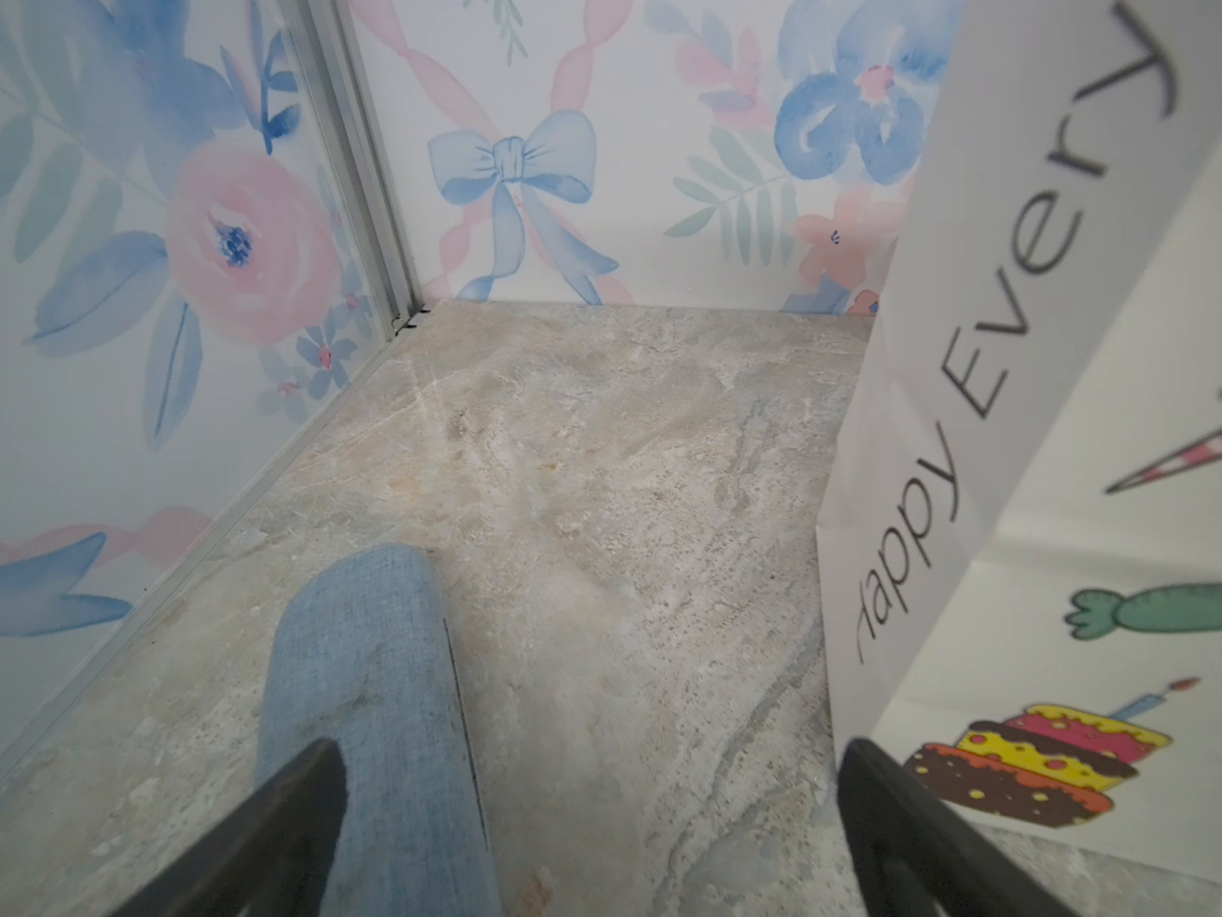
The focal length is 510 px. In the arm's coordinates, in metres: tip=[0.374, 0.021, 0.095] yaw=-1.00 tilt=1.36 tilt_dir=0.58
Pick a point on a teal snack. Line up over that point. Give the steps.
Teal snack: at (1201, 606)
Where the gripper would land: (614, 897)
Error right in the image ~ 0.109 m
Error up in the image ~ 0.014 m
Image right, in the arm's axes = (cos(yaw), sin(yaw)) = (cos(-1.00), sin(-1.00)) = (0.540, -0.841)
Image up, in the arm's axes = (-sin(yaw), cos(yaw)) = (0.841, 0.540)
Move = error right * image right + error up * image up = 0.109 * (0.540, -0.841) + 0.014 * (0.841, 0.540) = (0.071, -0.084) m
Target = tip + move = (0.374, 0.021) + (0.071, -0.084) = (0.445, -0.063) m
Length of the move = sqrt(0.071**2 + (-0.084)**2) = 0.110 m
Lined up already (within 0.02 m)? 0.110 >= 0.02, so no
